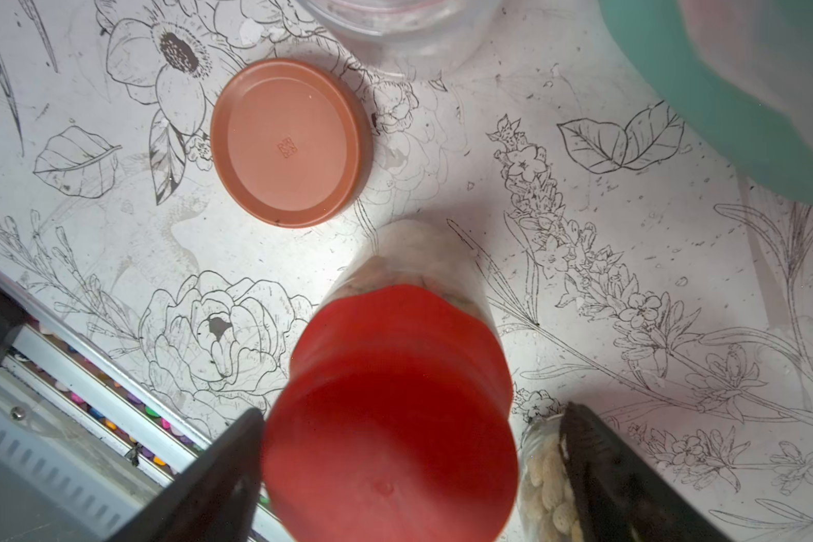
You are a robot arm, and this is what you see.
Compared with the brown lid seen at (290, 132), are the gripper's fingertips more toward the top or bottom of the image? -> bottom
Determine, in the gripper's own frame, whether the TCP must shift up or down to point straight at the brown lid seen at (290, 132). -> up
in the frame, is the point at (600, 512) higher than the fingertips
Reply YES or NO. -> NO
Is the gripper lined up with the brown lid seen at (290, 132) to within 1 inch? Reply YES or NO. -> NO
